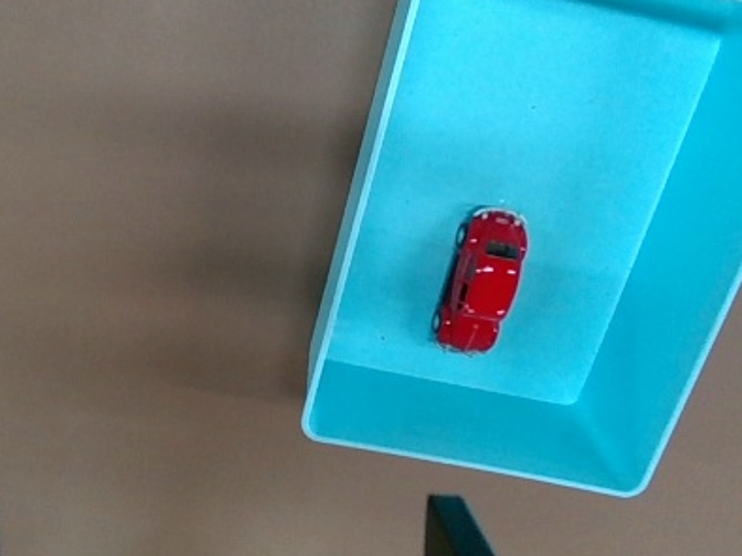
1. What's the distance from my viewpoint to the red beetle toy at column 483, row 278?
507 mm.
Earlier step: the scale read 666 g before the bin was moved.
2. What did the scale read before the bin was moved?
666 g
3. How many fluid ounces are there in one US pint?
16 fluid ounces
4. How far should you strafe to line up with the blue box at column 547, row 55?
Right by 206 mm.
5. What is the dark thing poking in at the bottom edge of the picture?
It looks like the tip of one of the gripper's own fingers.
6. How far to the side of the end effector does the red beetle toy at column 483, row 278 lie?
Right by 165 mm.
7. My hand camera: how far up or down to the blue box at column 547, row 55 from my aim?
Up by 152 mm.
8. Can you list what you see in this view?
I can see a toy car, an open plastic bin, a plain brown surface and a dark gripper tip at the edge.
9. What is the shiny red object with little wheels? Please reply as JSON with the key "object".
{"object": "toy car"}
